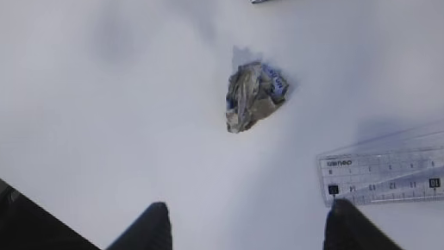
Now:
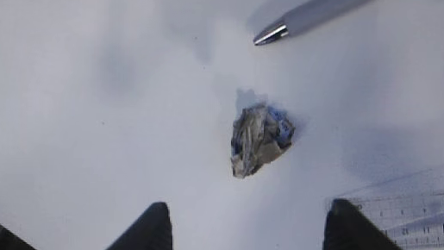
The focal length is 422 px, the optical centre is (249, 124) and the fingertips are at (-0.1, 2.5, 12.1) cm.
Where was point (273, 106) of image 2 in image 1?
[269, 64]
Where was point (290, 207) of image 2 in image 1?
[283, 162]
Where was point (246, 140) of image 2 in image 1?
[241, 96]
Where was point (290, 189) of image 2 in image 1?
[283, 144]
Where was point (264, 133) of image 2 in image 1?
[258, 89]
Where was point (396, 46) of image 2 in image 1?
[389, 7]
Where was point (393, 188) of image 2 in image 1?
[382, 144]
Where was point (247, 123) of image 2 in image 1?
[243, 79]
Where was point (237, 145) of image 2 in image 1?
[232, 100]
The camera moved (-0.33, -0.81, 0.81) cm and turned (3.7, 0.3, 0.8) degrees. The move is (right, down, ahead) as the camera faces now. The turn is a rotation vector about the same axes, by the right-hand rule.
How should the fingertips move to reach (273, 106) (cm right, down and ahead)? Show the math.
Same point in image 1: (269, 64)
Lens distortion: small
Corrected for the turn = (269, 64) rotated by (-3.7, -0.3, -0.8) degrees = (266, 91)
Disparity in y = 91 - 106 = -15 px
Pixels from centre = 91 - 124 = -33 px
Depth = (focal length * move down - pixels from centre * move ahead) / disparity = (422 * (-0.81) - (-33) * 0.81) / (-15) = (-341.82 - (-26.73)) / (-15) = -315.09 / (-15) = 21.0 cm
Right of the camera = (x - centre x) * depth / focal length = (273 - 249) * 21.0 / 422 = 1.2 cm
Down from the camera = (y - centre y) * depth / focal length = (106 - 124) * 21.0 / 422 = -0.9 cm
Offset = (right, down, depth) - fingertips = (1.2, -0.9, 21.0) - (-0.1, 2.5, 12.1) = (1.3, -3.4, 8.9) cm
Would closing now pinch that exact spot? no
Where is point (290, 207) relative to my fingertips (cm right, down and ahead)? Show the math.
Same point in image 1: (283, 162)
Lens distortion: small
Corrected for the turn = (283, 162) rotated by (-3.7, -0.3, -0.8) degrees = (282, 189)
Disparity in y = 189 - 207 = -18 px
Pixels from centre = 189 - 124 = 65 px
Depth = (focal length * move down - pixels from centre * move ahead) / disparity = (422 * (-0.81) - 65 * 0.81) / (-18) = (-341.82 - 52.65) / (-18) = -394.47 / (-18) = 21.9 cm
Right of the camera = (x - centre x) * depth / focal length = (290 - 249) * 21.9 / 422 = 2.1 cm
Down from the camera = (y - centre y) * depth / focal length = (207 - 124) * 21.9 / 422 = 4.3 cm
Offset = (right, down, depth) - fingertips = (2.1, 4.3, 21.9) - (-0.1, 2.5, 12.1) = (2.2, 1.8, 9.8) cm
Would closing now pinch that exact spot? no
